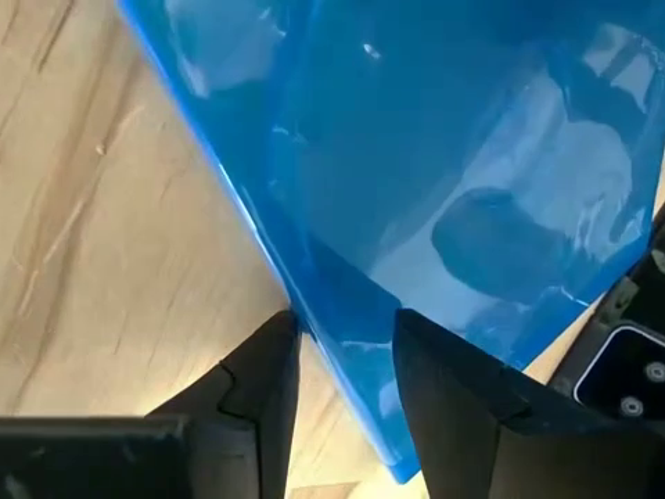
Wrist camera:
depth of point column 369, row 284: 0.116 m
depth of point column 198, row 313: 0.088 m
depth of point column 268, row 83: 0.082 m
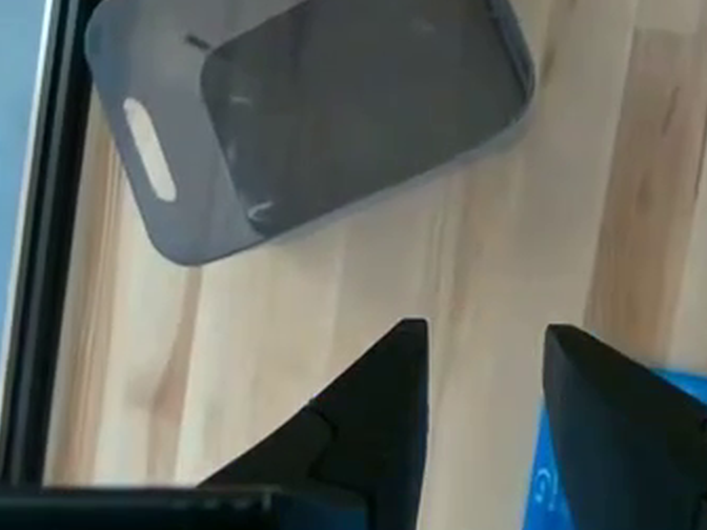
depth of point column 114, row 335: 0.450 m
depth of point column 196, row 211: 0.369 m
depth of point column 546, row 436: 0.351 m
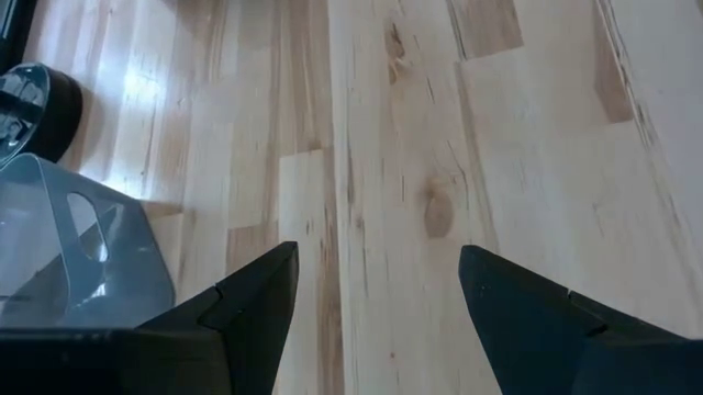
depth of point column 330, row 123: 0.259 m
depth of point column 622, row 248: 0.179 m
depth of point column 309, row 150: 0.259 m
